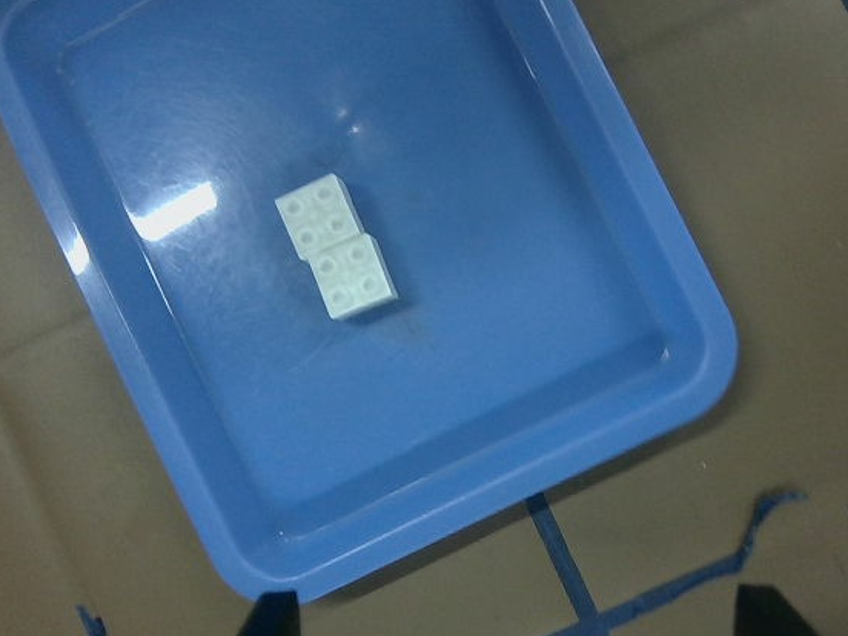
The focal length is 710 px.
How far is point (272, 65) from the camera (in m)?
0.36
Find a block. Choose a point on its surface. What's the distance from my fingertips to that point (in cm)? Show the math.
Where the fingertips would meet: at (513, 604), depth ≈ 16.0 cm
Block: at (351, 269), depth ≈ 34.2 cm
Ahead = object depth - fingertip depth = 34.2 - 16.0 = 18.2 cm
Right of the fingertips ≈ -6.4 cm
Down from the fingertips ≈ -9.5 cm
Straight-line distance = √(ahead² + right² + down²) = √(18.2² + (-6.4)² + (-9.5)²) = 21.5 cm
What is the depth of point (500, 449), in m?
0.35
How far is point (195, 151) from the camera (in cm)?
36.9
